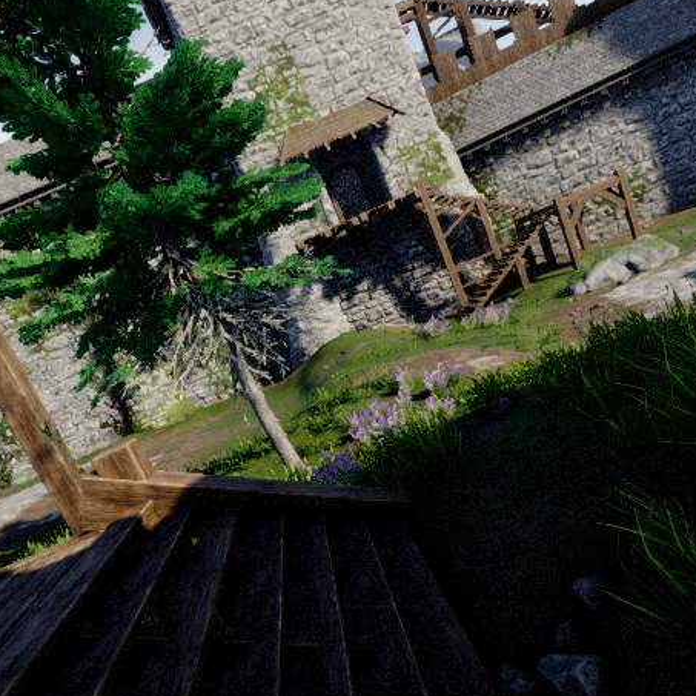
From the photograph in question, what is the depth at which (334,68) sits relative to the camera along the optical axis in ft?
80.5

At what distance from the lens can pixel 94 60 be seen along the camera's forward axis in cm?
769

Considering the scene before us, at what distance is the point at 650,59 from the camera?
25.8m

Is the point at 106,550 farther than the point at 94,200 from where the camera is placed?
No

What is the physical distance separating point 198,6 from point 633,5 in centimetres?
2043

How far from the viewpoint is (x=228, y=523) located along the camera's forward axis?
4.09 meters

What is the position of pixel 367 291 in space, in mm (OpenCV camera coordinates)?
(1006, -2789, 25585)

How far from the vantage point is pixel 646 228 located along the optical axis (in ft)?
86.5

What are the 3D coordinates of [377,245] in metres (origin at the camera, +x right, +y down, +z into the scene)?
(1.47, -5.12, 25.81)

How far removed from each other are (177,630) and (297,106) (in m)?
25.3

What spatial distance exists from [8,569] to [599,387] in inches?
215

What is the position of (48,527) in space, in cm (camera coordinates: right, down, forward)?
(-975, 587, 1527)

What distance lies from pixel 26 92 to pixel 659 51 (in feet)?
95.7

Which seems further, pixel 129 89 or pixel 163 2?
pixel 163 2

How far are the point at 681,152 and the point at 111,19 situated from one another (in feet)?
93.9

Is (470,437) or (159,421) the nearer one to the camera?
(470,437)

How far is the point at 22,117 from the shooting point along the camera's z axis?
6.57 meters

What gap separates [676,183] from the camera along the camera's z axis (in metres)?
26.9

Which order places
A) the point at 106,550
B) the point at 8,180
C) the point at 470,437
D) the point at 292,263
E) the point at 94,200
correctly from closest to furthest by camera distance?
1. the point at 106,550
2. the point at 470,437
3. the point at 292,263
4. the point at 94,200
5. the point at 8,180

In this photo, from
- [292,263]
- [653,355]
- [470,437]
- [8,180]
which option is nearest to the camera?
[653,355]

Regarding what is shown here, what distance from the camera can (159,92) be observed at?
6.83 meters

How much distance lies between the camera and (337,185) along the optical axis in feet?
108

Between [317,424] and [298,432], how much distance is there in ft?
1.61
